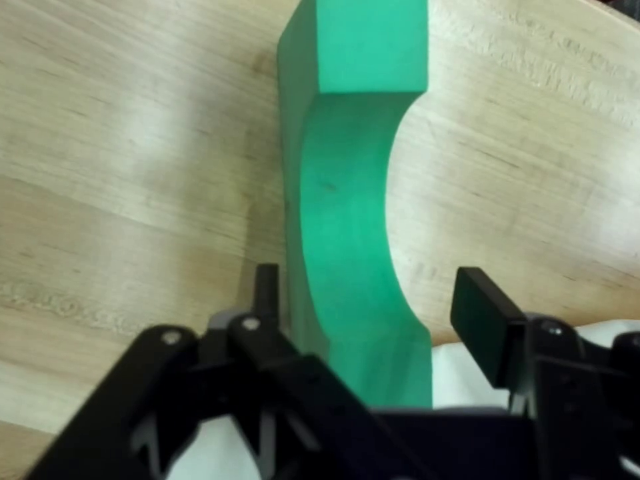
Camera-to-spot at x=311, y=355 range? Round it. 0.10 m
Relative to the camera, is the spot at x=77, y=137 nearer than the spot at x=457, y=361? yes
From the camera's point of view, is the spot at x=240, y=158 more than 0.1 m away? yes
